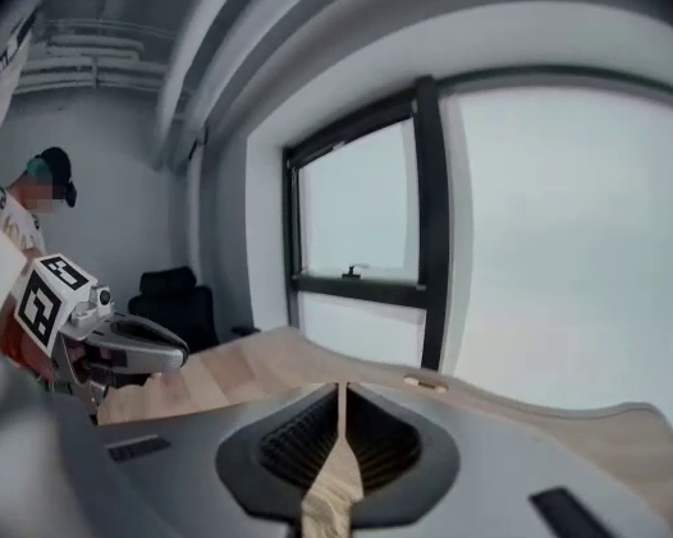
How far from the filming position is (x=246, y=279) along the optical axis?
42.56 inches

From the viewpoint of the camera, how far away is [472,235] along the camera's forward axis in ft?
2.13

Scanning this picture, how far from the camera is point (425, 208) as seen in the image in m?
0.67

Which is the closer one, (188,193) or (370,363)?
(370,363)

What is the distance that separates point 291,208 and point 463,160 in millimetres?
981

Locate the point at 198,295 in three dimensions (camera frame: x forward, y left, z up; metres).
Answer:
(1.060, 0.864, -0.154)

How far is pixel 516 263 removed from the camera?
54.9 centimetres

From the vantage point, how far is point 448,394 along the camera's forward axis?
36.7 cm

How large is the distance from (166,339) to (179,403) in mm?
354

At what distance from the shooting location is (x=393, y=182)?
843mm

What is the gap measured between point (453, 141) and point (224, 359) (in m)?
1.20

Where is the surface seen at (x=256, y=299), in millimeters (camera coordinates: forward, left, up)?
(1102, 481, -179)

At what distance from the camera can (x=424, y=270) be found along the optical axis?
0.70m

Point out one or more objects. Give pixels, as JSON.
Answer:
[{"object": "walls", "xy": [124, 220]}]

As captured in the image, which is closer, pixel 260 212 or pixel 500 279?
pixel 500 279

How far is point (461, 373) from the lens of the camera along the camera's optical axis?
0.68 meters

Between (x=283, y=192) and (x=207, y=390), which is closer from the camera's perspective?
(x=207, y=390)

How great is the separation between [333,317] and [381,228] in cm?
58.1
